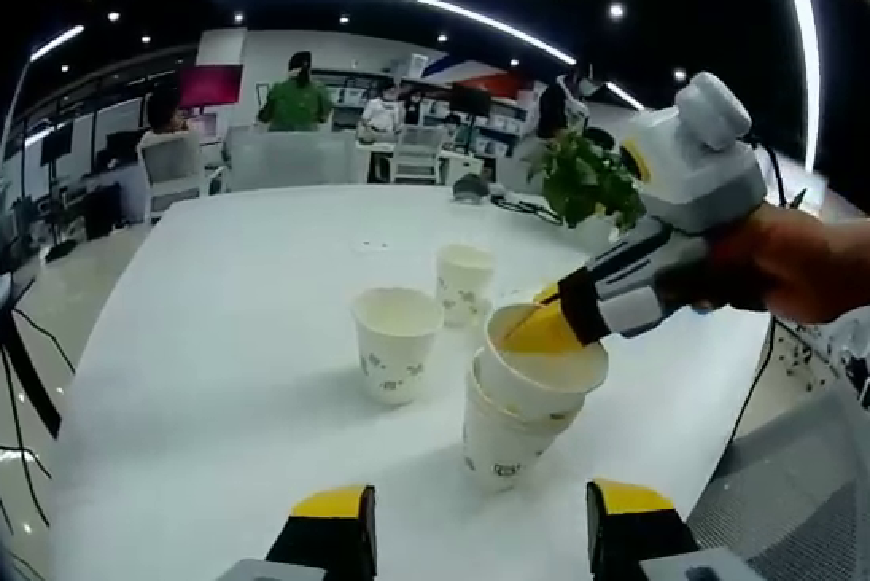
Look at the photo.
the paper cup at (400, 322) overall length: 3.9 inches
3D dist the green plant at (587, 180) to the paper cup at (400, 322): 27.2 inches
closer to viewer the green plant vs the paper cup at (400, 322): the paper cup
